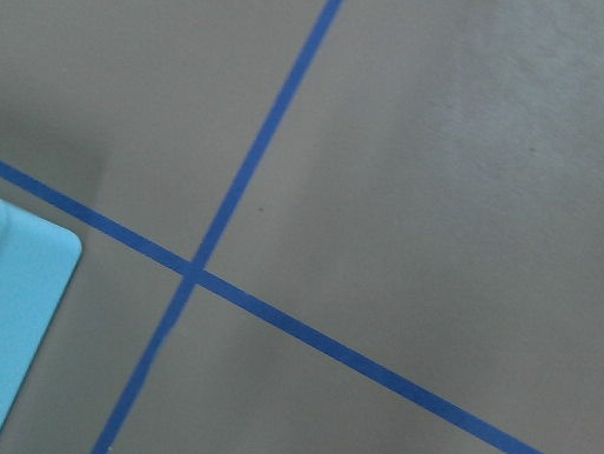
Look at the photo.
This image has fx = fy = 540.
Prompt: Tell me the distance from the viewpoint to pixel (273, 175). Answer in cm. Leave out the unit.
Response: 35.5

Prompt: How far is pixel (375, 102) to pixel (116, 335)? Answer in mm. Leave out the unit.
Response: 226

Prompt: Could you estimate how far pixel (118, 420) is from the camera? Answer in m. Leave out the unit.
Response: 0.344

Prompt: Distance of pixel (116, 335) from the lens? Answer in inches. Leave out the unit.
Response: 13.9

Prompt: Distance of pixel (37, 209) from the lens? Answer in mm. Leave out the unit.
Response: 373

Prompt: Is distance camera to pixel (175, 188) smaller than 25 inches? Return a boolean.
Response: True

